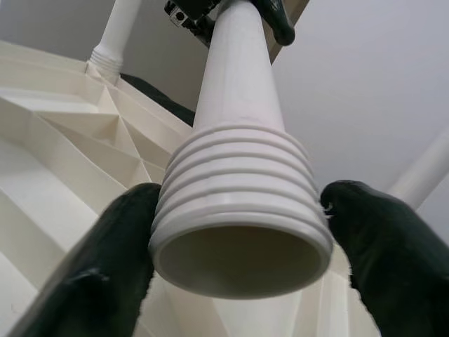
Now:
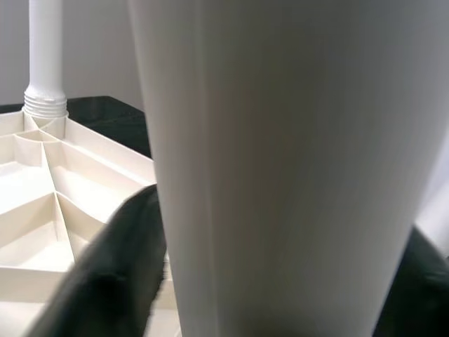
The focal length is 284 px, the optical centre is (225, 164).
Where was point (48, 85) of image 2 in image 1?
[114, 48]
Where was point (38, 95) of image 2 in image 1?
[105, 53]
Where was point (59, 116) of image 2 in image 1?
[115, 75]
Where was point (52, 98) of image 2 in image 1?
[114, 58]
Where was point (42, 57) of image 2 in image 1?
[117, 26]
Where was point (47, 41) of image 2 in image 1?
[124, 15]
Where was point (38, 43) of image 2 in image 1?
[118, 15]
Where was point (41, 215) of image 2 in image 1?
[109, 126]
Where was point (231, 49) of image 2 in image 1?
out of view
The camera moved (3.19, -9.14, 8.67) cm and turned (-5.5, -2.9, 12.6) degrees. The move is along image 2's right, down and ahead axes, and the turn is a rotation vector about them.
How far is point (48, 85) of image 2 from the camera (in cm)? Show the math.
Match in image 1: (114, 48)
Lens distortion: small
Without the rotation = (114, 48) rotated by (5.5, 2.9, -12.6) degrees = (100, 44)
Disparity in x = 100 − 48 = 52 px
Pixels from centre = 100 − 225 = -125 px
Depth = (focal length × move right − pixels from centre × move ahead) / disparity = (284 × 3.19 − (-125) × 8.67) / 52 = (905.96 − (-1083.75)) / 52 = 1989.71 / 52 = 38.3 cm
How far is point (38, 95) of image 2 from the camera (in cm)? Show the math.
Match in image 1: (105, 53)
Lens distortion: small
Without the rotation = (105, 53) rotated by (5.5, 2.9, -12.6) degrees = (93, 52)
Disparity in x = 93 − 38 = 55 px
Pixels from centre = 93 − 225 = -132 px
Depth = (focal length × move right − pixels from centre × move ahead) / disparity = (284 × 3.19 − (-132) × 8.67) / 55 = (905.96 − (-1144.44)) / 55 = 2050.4 / 55 = 37.3 cm
